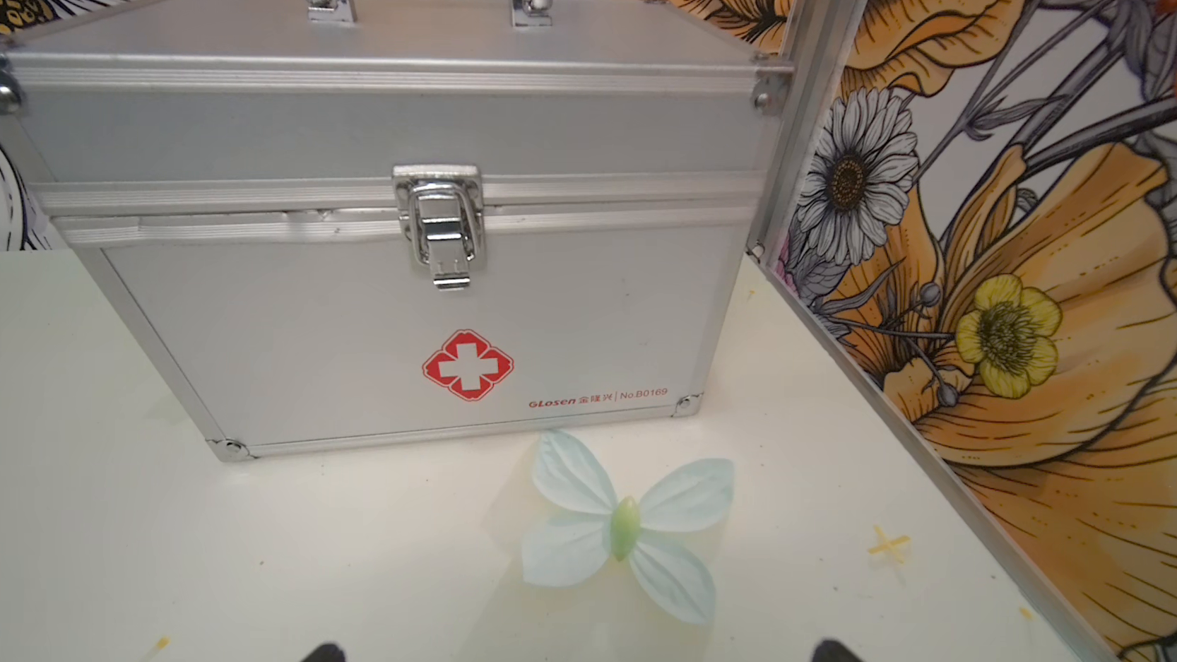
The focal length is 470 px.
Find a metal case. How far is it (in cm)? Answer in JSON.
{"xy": [403, 222], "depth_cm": 17.3}
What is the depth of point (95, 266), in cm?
16.6
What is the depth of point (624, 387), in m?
0.25
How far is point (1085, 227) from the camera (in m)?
0.23
